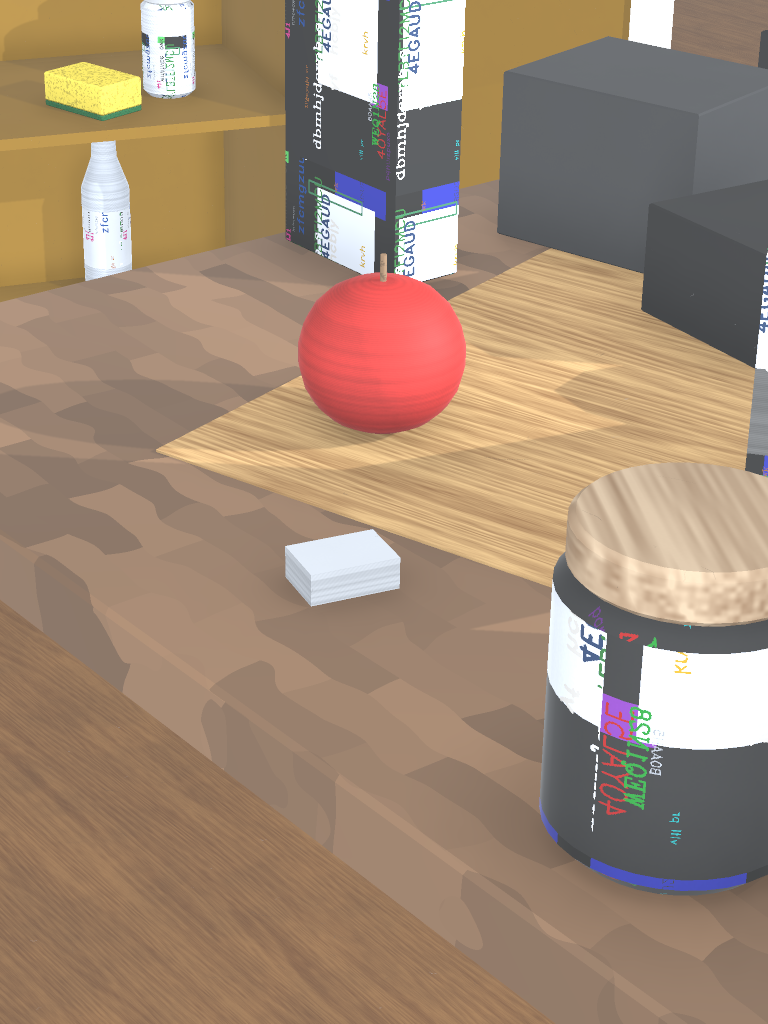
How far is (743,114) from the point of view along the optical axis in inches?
38.15

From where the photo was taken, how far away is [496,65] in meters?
2.34

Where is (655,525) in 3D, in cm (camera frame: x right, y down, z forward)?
(6.8, 0.3, 55.2)

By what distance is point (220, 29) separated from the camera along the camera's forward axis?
2766mm

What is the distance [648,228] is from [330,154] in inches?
5.86

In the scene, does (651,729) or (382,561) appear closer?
(651,729)

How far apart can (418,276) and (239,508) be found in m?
0.23

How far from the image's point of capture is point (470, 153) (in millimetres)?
2400

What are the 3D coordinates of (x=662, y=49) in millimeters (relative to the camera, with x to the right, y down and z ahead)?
(131, -218, 1034)

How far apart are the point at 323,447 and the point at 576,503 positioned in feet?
0.87

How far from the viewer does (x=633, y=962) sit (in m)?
0.55

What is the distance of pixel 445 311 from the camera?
80.8 cm

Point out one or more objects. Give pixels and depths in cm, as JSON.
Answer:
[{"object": "box", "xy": [622, 142], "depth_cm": 96.8}, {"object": "block", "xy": [342, 567], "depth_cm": 70.9}]

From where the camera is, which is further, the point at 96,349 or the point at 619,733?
the point at 96,349

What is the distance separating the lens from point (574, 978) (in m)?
0.56

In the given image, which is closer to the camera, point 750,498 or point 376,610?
point 750,498

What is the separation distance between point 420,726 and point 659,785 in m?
0.11

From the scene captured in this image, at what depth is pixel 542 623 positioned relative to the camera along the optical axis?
0.70 metres
